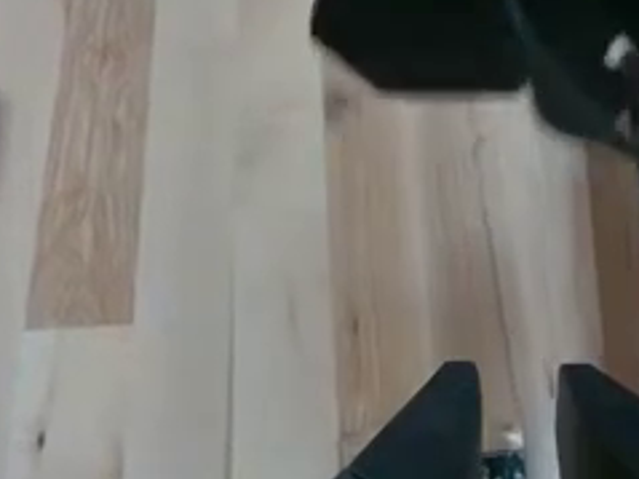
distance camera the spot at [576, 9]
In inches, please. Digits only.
7.4

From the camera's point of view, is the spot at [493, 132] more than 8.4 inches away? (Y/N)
Y

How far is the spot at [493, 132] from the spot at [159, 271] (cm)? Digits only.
17.7

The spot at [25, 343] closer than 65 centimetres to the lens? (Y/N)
Y

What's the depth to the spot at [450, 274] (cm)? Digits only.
39.9

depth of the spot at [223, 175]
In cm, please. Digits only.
43.0

